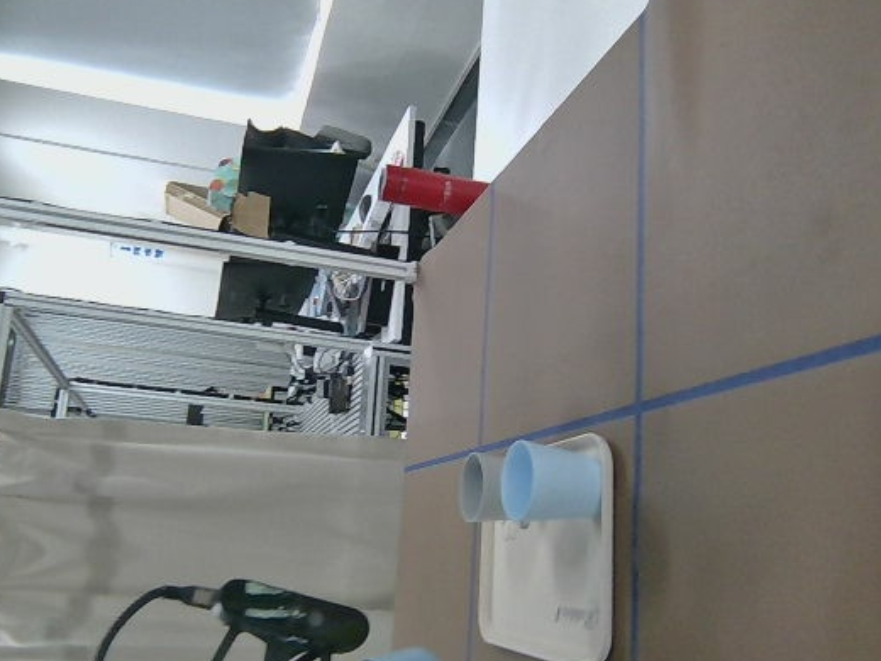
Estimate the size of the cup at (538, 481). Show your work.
Actual size ~ 9.5 cm
Edges: (502, 481), (600, 481)
Size in the image = 600 - 502 = 98 px
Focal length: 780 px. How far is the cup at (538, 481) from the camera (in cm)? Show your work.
Distance from the camera = focal length * actual size / size in the image = 780 * 9.5 / 98 = 75.6 cm
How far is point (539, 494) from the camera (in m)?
0.707
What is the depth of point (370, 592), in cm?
201.5
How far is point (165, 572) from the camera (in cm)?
190.5
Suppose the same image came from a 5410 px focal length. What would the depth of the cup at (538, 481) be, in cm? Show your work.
Distance from the camera = focal length * actual size / size in the image = 5410 * 9.5 / 98 = 524.4 cm
